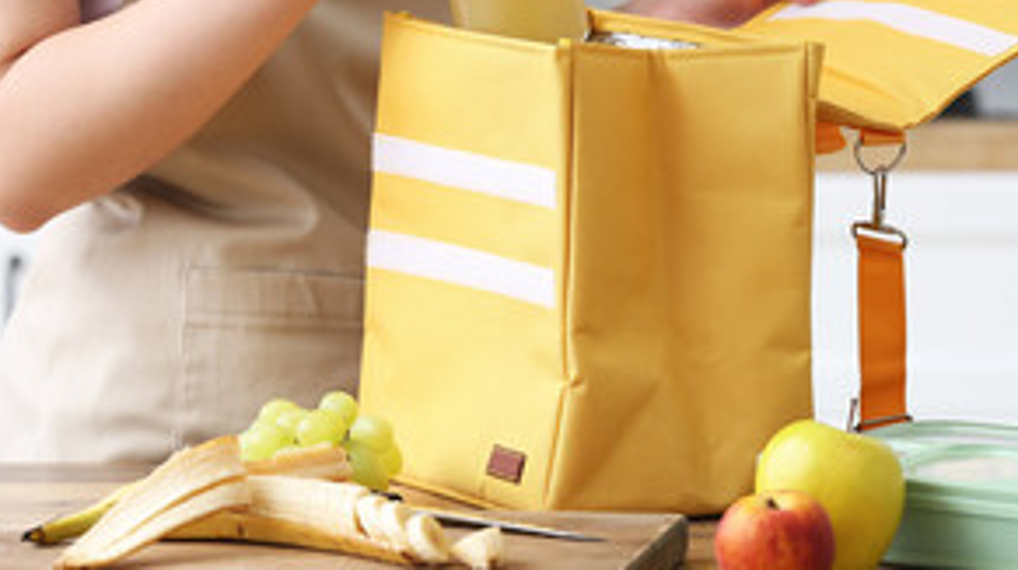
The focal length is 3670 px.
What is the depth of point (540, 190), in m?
1.81
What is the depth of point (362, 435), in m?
1.83
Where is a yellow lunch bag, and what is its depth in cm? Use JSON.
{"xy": [641, 229], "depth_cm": 182.8}
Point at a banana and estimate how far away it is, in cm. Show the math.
Pixel: (267, 466)
Edges: (22, 533), (344, 452)
Apparent size = sqrt((344 - 22)^2 + (533 - 452)^2) = 332 px
True size ≈ 16.4 cm
Depth = focal length * true size / apparent size = 3670 * 16.4 / 332 = 181.3 cm
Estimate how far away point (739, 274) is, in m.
1.84
